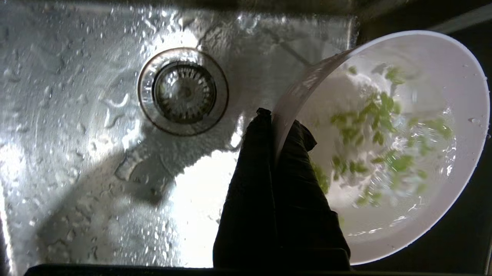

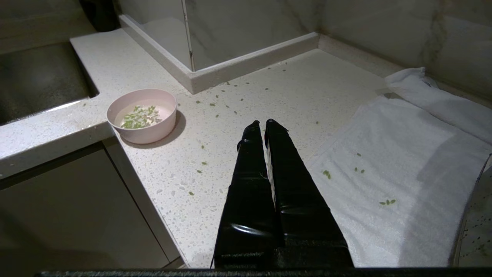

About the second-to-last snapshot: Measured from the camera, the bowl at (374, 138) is 16.9 cm away.
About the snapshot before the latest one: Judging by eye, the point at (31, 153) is 31.5 cm from the camera.
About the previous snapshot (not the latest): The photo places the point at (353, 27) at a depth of 32.8 cm.
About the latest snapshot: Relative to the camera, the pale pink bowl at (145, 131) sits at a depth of 40.4 cm.
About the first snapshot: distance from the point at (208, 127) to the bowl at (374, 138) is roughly 22.5 cm
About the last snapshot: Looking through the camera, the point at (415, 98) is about 48.6 cm away.
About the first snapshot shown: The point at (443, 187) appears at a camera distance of 15.6 cm.
